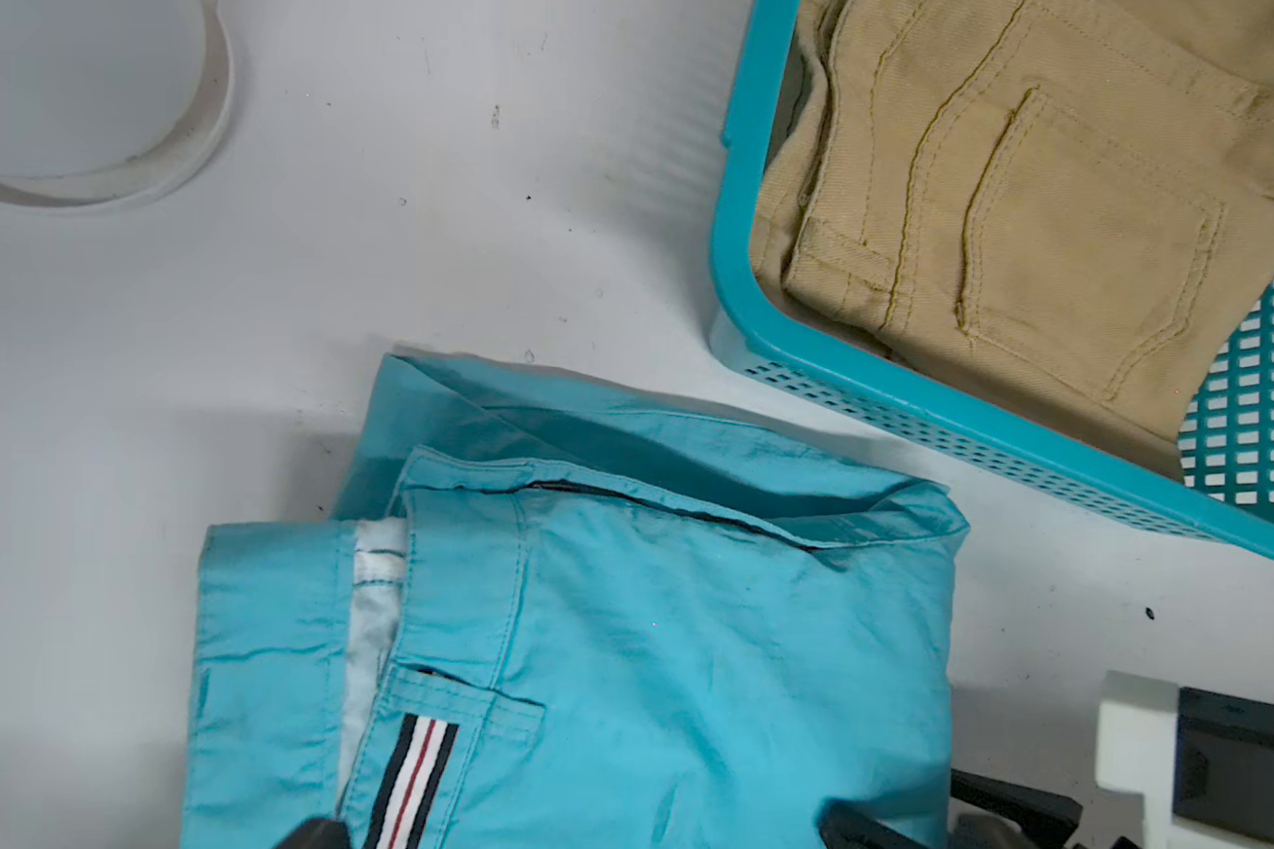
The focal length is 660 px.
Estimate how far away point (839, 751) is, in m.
0.260
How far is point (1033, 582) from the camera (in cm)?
35.3
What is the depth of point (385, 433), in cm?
26.3
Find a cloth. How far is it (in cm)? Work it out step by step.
Location: (661, 672)
Edges: (201, 698), (949, 753)
Size in pixels = √((949 - 201)² + (753 - 698)²) = 750 px
Actual size ≈ 27.1 cm
Distance = focal length · actual size / size in pixels = 660 · 27.1 / 750 = 23.8 cm
